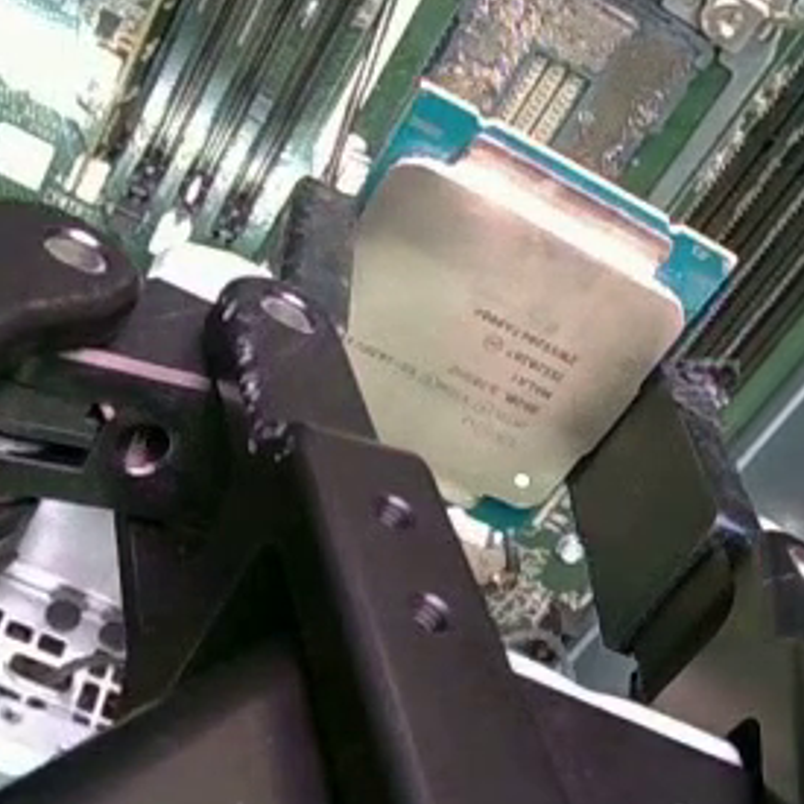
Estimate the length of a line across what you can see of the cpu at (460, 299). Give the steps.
Physical size ≈ 4.2 cm
Edges: (354, 239), (634, 398)
Apparent size = √((634 − 354)² + (398 − 239)²) = 322 px
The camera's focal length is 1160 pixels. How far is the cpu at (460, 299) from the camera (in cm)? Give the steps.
Distance from the camera = focal length × physical size / apparent size = 1160 × 4.2 / 322 = 15.1 cm
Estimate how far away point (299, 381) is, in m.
0.100
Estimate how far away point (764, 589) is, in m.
0.114
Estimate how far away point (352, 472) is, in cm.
8.7
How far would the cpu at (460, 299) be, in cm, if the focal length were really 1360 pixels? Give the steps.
Distance from the camera = focal length × physical size / apparent size = 1360 × 4.2 / 322 = 17.7 cm
